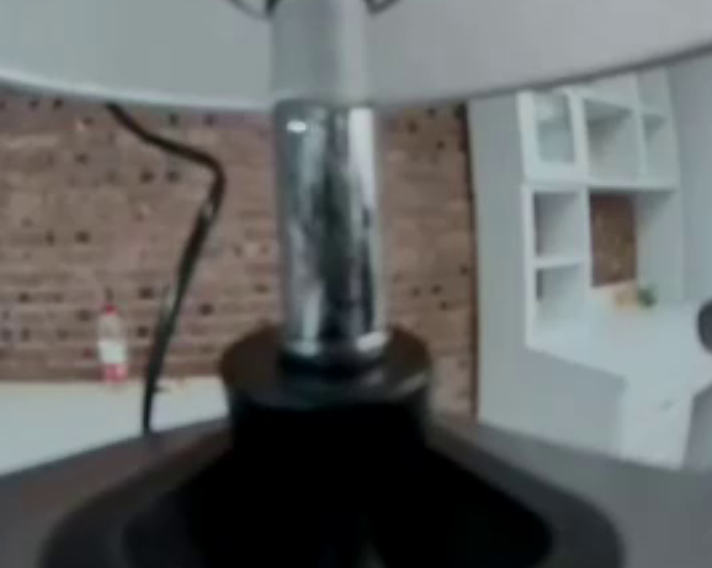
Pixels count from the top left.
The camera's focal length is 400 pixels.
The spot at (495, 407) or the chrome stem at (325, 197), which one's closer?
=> chrome stem at (325, 197)
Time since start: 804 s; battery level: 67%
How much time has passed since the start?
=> 804 s
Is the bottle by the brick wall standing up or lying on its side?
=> It is standing upright.
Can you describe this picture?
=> A shiny metal post rises from a black base beneath a pale curved shape, with a brick wall, a bottle and white shelving blurred in the background.
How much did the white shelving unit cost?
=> The photo can't tell me what the shelving cost.
